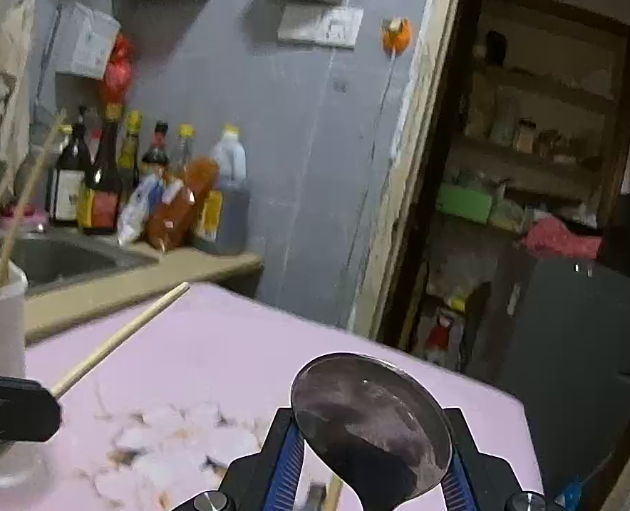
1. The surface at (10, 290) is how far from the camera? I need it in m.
0.176 metres
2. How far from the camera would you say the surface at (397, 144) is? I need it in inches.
32.0 inches
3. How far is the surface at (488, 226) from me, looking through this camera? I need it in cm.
188.9 centimetres
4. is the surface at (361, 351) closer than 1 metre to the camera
Yes
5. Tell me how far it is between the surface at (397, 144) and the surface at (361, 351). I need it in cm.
45.7 centimetres
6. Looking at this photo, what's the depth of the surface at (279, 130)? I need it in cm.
87.6 centimetres
